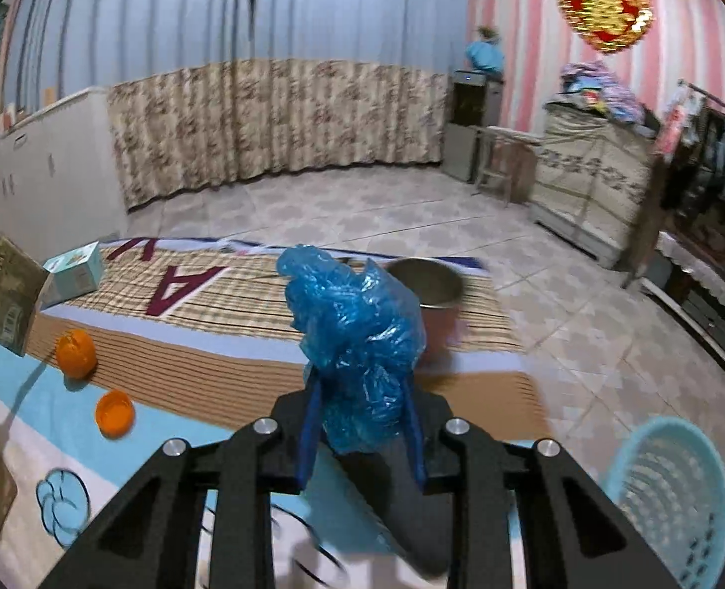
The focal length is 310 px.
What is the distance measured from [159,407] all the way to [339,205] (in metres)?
1.75

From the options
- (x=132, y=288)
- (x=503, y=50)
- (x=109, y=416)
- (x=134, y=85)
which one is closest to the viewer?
(x=109, y=416)

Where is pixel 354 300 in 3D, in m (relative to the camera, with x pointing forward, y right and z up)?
(0.111, -0.003, -0.002)

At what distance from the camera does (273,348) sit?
10.57 inches

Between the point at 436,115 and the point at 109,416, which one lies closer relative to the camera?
the point at 109,416

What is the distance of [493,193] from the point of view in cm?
231.2

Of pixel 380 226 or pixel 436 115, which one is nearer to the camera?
pixel 380 226

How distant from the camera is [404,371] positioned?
106 millimetres

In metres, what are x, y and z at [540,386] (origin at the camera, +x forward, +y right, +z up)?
(0.811, 0.555, -0.290)

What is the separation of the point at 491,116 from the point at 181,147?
2.50 meters

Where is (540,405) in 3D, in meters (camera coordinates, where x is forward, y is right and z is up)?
(0.228, 0.159, -0.100)

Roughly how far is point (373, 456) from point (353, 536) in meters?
0.06

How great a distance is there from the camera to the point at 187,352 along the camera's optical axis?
253 mm

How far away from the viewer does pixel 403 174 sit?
8.235ft

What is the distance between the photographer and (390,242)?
147.0 centimetres

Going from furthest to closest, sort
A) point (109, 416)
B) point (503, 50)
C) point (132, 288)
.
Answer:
point (503, 50) → point (132, 288) → point (109, 416)

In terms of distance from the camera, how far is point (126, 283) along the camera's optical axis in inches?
12.77

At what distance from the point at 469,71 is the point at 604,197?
1.57 metres

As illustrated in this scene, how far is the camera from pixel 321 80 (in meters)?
1.93

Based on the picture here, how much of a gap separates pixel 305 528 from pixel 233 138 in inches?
91.48

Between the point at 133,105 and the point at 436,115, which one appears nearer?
the point at 133,105

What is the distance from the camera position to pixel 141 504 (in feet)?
0.14

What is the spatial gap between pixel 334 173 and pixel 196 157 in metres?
1.12
